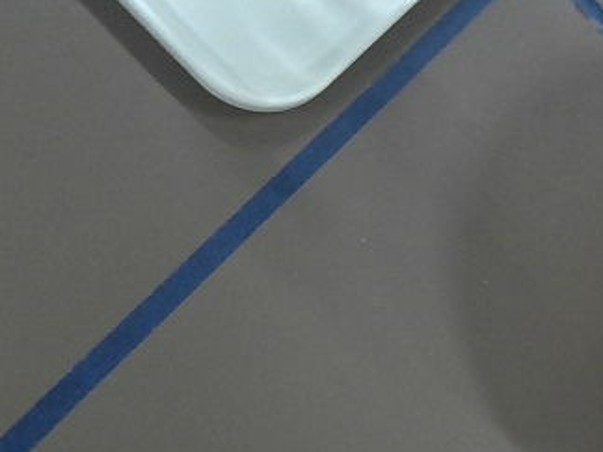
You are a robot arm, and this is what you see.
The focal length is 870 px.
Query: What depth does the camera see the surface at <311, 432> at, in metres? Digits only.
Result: 0.302
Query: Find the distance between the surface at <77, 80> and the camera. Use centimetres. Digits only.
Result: 32.4
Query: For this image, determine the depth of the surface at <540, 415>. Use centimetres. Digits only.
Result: 31.8
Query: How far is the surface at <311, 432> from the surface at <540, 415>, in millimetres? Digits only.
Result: 88
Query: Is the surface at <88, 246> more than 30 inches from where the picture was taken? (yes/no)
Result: no
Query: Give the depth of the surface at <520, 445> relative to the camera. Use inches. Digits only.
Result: 12.3
